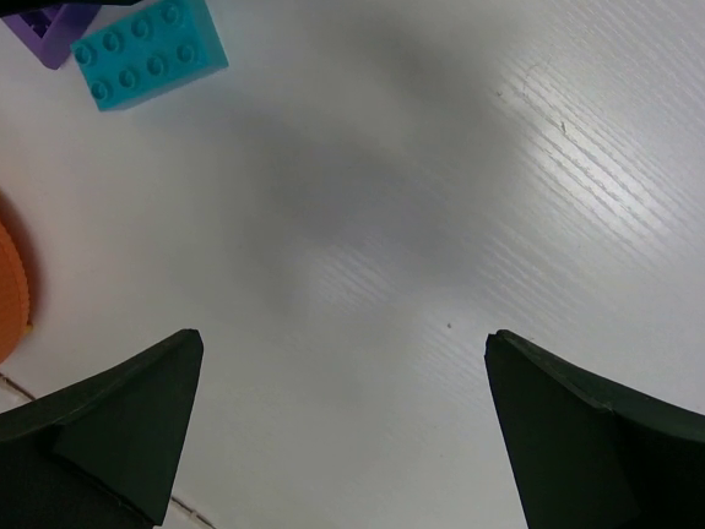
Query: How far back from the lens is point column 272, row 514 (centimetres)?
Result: 32.5
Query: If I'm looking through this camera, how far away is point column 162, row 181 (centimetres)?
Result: 25.4
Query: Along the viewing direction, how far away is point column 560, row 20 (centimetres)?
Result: 19.3
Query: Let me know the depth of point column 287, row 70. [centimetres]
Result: 22.1
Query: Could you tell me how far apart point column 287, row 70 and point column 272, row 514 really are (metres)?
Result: 0.281
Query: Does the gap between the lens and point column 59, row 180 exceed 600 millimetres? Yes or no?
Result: No.
